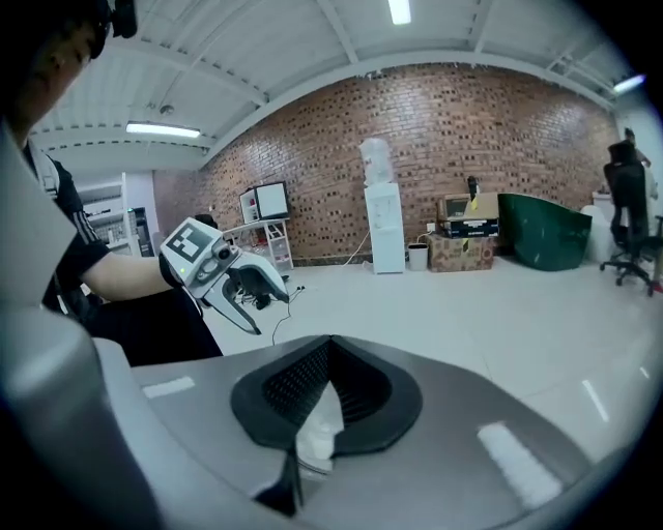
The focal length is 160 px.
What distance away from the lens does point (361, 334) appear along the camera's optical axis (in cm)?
77.3

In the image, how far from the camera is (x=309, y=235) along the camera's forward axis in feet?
7.054

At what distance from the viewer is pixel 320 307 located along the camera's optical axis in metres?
1.108

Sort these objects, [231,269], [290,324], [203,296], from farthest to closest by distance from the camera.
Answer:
[290,324], [231,269], [203,296]

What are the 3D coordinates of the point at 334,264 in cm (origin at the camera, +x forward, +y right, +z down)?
(212.1, 3.7, 6.1)

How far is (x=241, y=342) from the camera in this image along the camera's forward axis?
81.3 centimetres

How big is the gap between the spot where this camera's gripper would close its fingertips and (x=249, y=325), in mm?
140

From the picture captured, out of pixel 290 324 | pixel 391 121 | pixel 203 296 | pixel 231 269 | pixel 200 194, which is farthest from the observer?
pixel 200 194

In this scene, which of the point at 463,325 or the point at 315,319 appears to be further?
the point at 315,319

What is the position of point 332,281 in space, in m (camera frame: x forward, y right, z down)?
(1.592, 0.006, 0.216)

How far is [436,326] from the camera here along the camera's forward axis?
2.274 feet

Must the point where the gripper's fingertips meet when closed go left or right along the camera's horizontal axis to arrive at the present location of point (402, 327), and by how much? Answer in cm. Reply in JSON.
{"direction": "right", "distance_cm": 38.8}

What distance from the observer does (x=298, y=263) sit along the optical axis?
2.321 metres

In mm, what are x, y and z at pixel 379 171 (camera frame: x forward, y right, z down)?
(1282, 441, -812)

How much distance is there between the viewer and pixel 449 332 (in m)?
0.626

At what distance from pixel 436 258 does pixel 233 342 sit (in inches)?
68.04

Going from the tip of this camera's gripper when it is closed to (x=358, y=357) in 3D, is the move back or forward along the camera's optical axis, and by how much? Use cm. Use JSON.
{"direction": "back", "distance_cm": 2.6}

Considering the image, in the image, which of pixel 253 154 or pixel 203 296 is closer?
pixel 203 296

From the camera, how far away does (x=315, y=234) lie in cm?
211.3

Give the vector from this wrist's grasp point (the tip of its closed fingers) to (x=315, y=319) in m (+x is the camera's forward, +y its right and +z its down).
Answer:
(0.872, -0.097, 0.335)

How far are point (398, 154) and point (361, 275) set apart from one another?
1.403 metres

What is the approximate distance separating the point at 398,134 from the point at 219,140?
3188mm

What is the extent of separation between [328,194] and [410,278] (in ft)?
4.495

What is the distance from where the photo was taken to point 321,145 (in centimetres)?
170.3

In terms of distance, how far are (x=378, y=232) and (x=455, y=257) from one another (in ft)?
2.477

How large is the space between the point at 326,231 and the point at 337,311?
1248mm

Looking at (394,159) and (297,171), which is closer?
(394,159)
